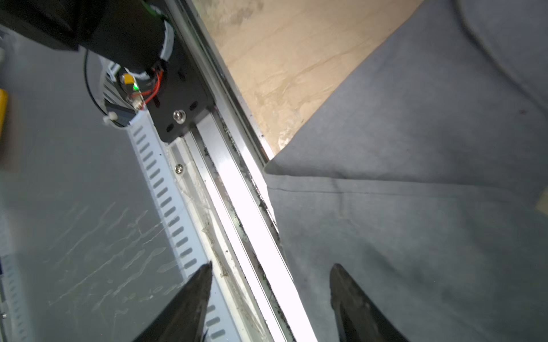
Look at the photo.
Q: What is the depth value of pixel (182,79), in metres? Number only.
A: 0.19
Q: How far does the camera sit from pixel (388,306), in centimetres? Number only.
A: 13
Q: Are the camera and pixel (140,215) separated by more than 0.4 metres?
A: No
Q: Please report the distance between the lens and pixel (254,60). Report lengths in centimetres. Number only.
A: 17
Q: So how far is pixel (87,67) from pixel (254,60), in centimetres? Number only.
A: 25
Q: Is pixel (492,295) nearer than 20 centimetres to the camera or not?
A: Yes
